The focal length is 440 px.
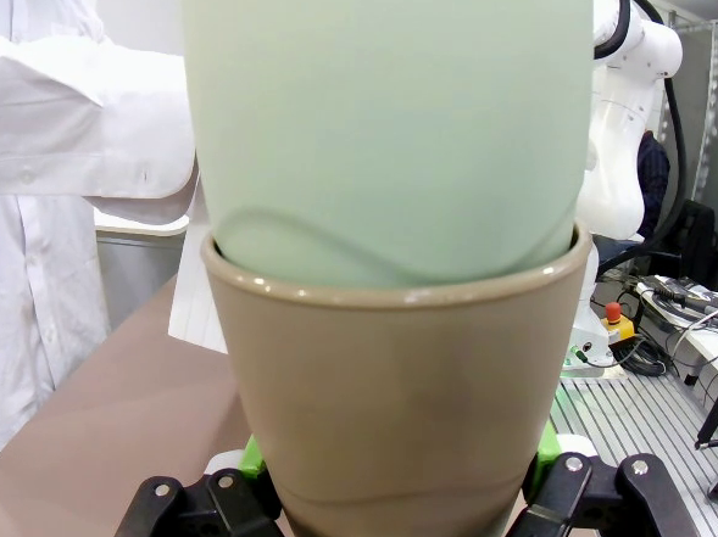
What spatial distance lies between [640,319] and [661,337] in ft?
0.346

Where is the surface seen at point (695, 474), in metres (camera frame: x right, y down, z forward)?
(0.578, 0.350, 0.539)

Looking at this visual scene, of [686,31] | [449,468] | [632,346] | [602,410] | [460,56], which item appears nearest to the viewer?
[460,56]

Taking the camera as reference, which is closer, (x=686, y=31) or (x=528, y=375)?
(x=528, y=375)

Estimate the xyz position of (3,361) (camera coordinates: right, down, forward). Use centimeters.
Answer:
(-46.3, 11.9, 43.4)

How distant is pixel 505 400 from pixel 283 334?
0.040 meters

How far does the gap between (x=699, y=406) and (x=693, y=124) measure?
336.1 cm

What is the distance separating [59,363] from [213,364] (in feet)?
0.768

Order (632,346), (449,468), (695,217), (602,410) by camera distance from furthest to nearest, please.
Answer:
1. (695,217)
2. (632,346)
3. (602,410)
4. (449,468)

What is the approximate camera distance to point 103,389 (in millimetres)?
459

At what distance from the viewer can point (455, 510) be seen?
8.3 centimetres

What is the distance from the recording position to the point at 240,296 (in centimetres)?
6.9

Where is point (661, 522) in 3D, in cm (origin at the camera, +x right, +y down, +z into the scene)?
(6.0, 5.0, 6.2)

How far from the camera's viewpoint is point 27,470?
1.033 ft

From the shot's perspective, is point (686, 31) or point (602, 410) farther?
point (686, 31)

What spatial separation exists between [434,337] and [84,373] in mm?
562

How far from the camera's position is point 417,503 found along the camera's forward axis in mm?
80

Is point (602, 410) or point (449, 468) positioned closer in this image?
point (449, 468)

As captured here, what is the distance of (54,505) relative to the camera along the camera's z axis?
0.949 ft

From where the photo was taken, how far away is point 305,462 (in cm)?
8.1

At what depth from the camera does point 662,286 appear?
1029 millimetres

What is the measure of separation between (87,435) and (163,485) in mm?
402

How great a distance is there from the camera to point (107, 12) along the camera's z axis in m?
1.455
